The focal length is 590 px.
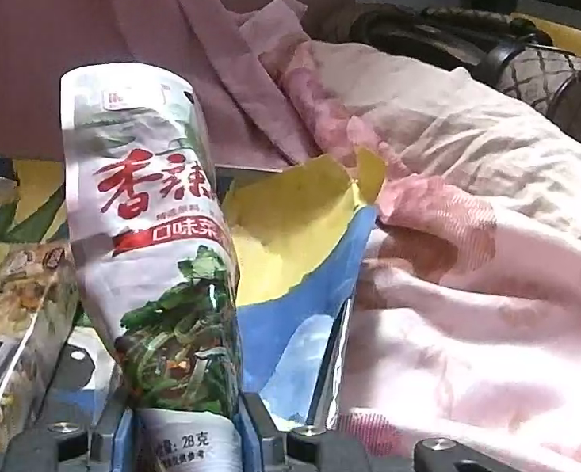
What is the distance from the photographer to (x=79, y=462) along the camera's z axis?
9.1 cm

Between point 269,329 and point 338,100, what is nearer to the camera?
point 269,329

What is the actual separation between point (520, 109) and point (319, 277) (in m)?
0.188

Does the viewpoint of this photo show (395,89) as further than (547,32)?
No

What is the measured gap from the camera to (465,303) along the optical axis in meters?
0.274

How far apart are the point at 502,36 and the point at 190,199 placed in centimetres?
45.5

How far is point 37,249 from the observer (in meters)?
0.264

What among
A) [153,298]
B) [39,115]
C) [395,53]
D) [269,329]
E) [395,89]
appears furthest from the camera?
[395,53]

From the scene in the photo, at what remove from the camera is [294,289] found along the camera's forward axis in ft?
0.933

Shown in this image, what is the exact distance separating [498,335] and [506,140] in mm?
127

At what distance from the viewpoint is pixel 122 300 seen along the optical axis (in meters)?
0.133

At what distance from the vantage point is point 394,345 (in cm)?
26.3

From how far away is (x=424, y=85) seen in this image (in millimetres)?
406

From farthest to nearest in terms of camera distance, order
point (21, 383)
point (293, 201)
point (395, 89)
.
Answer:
1. point (395, 89)
2. point (293, 201)
3. point (21, 383)

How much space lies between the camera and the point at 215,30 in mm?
491

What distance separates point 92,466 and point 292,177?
253 mm

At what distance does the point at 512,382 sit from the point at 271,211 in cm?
16.1

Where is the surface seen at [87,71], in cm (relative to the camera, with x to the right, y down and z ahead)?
(-6.2, -5.2, 17.3)

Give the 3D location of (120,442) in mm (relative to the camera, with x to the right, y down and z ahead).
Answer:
(-30, 38, 100)

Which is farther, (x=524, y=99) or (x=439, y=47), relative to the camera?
(x=439, y=47)

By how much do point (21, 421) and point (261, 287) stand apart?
0.446 feet

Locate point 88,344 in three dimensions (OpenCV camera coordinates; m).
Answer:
(-0.090, 0.049, 0.252)

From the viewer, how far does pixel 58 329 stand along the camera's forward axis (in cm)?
24.2
